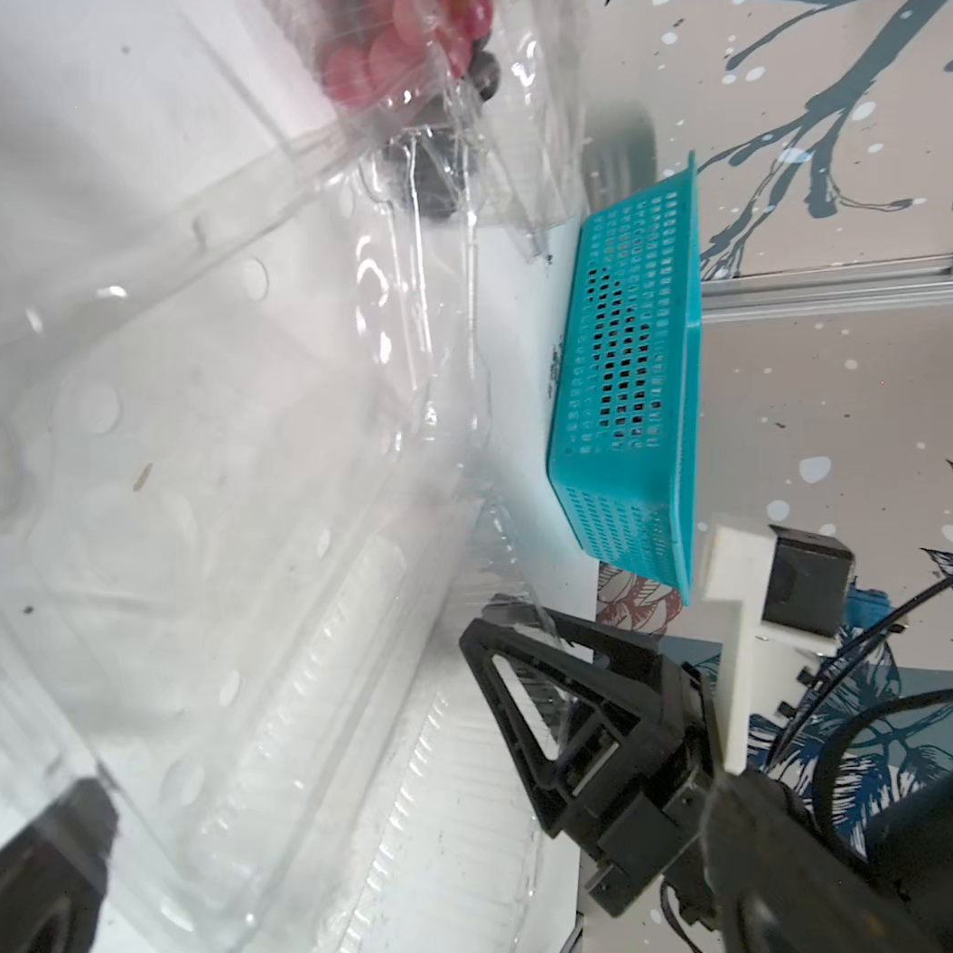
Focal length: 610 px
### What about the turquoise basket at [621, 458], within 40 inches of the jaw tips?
Yes

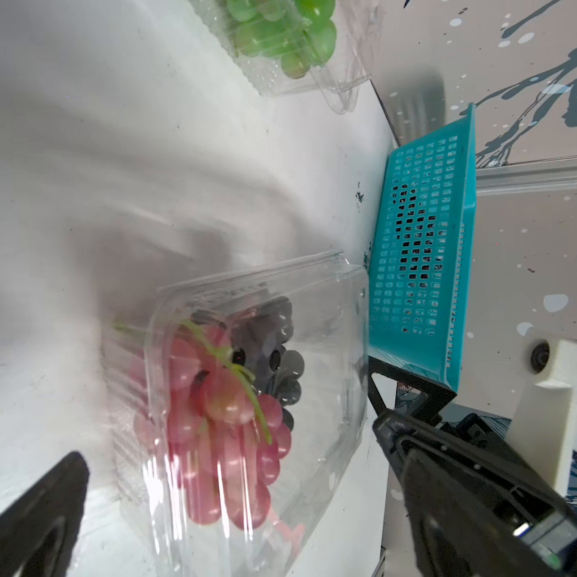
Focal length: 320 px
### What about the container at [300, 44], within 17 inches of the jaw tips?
Yes

